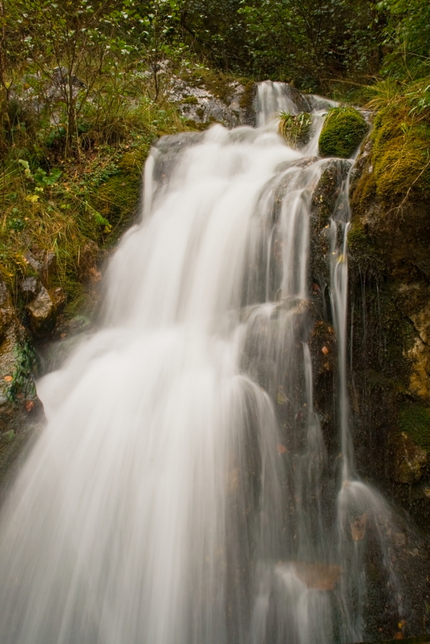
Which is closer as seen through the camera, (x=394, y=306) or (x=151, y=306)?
(x=394, y=306)

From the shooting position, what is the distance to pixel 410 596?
2682 millimetres

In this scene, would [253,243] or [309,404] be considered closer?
[309,404]

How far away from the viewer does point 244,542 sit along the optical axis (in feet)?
9.21

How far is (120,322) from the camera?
454cm

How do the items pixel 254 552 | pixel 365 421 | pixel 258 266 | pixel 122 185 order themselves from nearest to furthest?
pixel 254 552 < pixel 365 421 < pixel 258 266 < pixel 122 185

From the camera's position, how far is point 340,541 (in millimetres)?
2891

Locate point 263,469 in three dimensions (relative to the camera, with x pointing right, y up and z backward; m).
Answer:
(0.37, -1.11, -3.04)

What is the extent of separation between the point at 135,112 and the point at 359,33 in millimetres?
5809

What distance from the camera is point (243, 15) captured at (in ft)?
34.5

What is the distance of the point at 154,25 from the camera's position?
685 centimetres

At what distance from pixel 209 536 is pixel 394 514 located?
1385 mm

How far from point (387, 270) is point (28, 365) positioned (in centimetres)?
328

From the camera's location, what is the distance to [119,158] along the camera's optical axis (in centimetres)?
583

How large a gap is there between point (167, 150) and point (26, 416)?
452 cm

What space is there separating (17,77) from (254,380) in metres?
5.57

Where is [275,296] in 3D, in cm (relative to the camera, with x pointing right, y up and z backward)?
(59, 25, -393)

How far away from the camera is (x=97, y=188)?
216 inches

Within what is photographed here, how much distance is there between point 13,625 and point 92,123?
6.02 metres

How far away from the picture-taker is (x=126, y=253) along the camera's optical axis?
505 centimetres

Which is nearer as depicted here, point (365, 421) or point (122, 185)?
point (365, 421)

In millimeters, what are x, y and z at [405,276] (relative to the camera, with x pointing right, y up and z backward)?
(1638, 390, -3479)

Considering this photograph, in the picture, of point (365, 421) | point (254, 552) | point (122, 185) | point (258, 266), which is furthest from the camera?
point (122, 185)
